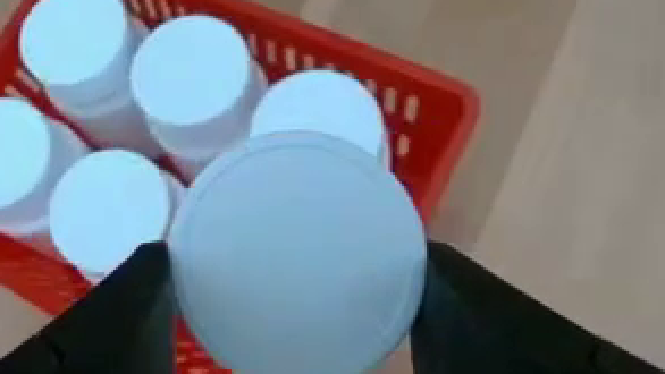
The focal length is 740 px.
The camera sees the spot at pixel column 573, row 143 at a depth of 27 cm.
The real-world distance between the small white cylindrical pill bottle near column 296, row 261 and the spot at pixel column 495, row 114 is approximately 19 cm.
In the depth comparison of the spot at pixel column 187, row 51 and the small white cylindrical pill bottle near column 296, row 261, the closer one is the small white cylindrical pill bottle near column 296, row 261.
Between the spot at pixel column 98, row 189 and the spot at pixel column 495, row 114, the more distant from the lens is the spot at pixel column 495, row 114.
